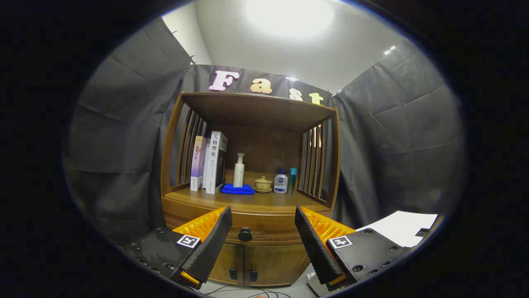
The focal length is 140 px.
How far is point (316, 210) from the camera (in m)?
0.370
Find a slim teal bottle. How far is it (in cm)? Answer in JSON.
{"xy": [292, 173], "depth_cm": 61.4}
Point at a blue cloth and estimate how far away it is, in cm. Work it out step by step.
Position in the image: (246, 191)
Edges: (223, 188), (254, 190)
Size in pixels = sqrt((254 - 223)^2 + (190 - 188)^2) = 31 px
Real size: about 12.7 cm
Depth = focal length * real size / size in pixels = 140 * 12.7 / 31 = 57.4 cm
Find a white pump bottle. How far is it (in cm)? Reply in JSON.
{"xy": [239, 167], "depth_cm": 59.2}
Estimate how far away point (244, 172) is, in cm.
69.5
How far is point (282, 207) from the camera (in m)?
0.396
